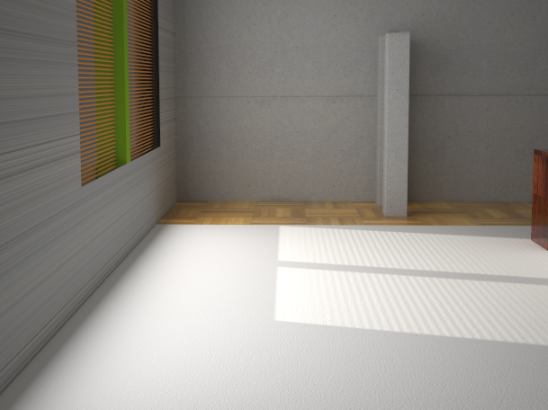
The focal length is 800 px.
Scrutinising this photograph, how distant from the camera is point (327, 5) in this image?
26.3 feet

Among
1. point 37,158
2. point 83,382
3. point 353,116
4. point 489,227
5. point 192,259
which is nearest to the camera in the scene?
point 83,382

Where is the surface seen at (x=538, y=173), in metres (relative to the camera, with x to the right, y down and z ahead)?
(2.00, -0.24, 6.11)

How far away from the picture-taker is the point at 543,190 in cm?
601

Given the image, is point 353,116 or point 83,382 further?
point 353,116

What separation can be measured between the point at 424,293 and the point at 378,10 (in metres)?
4.11

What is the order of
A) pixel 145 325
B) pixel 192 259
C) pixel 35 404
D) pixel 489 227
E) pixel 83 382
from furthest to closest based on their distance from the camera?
pixel 489 227
pixel 192 259
pixel 145 325
pixel 83 382
pixel 35 404

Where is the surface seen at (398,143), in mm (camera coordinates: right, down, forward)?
(1127, -563, 7263)

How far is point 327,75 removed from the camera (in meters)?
8.11

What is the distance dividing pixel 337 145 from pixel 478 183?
1.49m

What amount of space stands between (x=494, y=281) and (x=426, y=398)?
2.00 m

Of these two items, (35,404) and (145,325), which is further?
(145,325)

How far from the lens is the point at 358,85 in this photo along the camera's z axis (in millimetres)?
8129

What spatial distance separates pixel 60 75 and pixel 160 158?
3222 millimetres

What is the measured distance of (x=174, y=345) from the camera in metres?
3.80

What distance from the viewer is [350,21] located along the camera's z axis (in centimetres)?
803

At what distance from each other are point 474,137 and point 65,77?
519 centimetres

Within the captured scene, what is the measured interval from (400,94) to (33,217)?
172 inches

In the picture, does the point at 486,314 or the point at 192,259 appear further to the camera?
the point at 192,259

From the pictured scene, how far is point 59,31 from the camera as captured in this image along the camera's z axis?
155 inches

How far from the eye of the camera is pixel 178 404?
3.12 meters

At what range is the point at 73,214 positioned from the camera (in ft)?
13.9

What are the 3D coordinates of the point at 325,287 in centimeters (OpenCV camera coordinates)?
(31, 50, 488)
